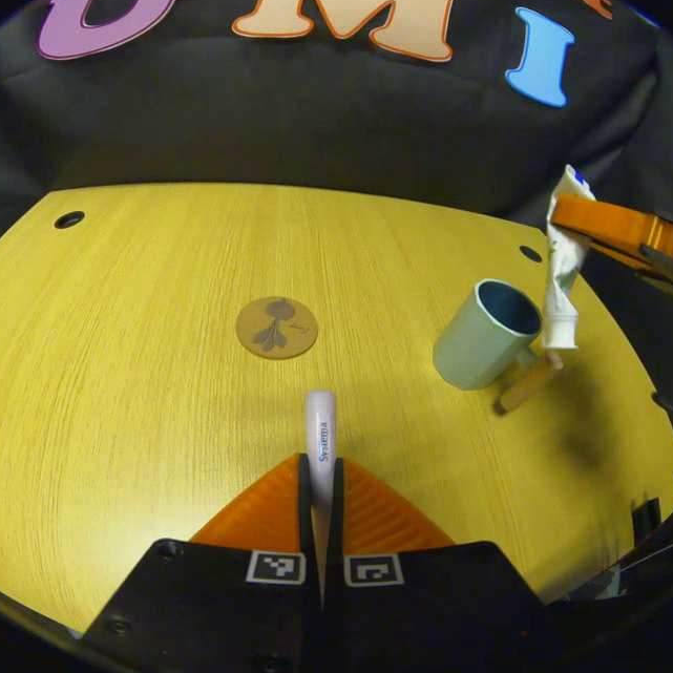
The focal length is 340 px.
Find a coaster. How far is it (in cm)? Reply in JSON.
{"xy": [277, 323], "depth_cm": 35.9}
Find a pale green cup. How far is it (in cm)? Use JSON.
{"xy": [491, 329], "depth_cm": 26.3}
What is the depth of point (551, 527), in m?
0.230
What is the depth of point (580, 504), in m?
0.249
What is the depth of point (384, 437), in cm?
28.6
